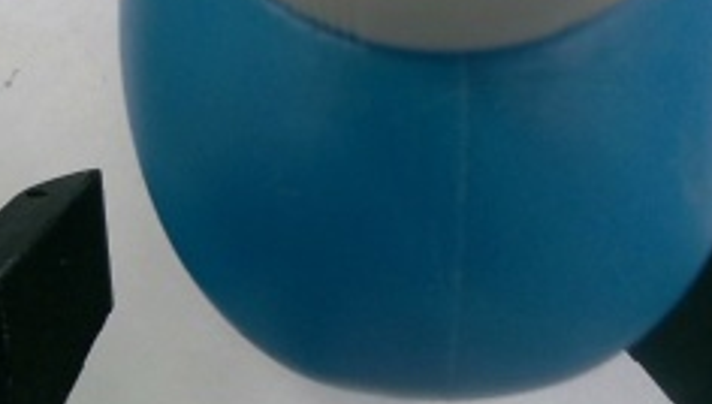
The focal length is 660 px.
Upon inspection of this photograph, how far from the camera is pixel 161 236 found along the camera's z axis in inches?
8.34

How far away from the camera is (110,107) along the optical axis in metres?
0.222

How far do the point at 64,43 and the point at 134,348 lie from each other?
0.113m

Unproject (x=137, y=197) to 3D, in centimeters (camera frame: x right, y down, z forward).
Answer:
(-7.4, -0.2, 21.5)

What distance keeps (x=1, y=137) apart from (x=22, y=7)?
51 mm

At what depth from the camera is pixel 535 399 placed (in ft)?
0.658

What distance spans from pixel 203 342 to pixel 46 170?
0.267 ft

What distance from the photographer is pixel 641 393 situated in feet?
0.659

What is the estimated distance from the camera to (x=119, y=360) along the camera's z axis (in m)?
0.203

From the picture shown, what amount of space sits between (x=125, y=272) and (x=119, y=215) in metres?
0.019

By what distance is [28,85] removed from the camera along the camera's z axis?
22.4 centimetres

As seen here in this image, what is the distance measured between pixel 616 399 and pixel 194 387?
125 mm

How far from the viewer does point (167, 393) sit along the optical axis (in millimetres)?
201

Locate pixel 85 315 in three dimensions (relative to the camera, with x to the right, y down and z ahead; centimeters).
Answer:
(-3.8, 1.6, 8.9)

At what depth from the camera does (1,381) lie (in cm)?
6.7

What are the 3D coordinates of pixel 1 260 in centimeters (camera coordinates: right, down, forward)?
(-3.9, 0.7, 6.9)

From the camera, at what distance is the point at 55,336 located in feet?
0.261
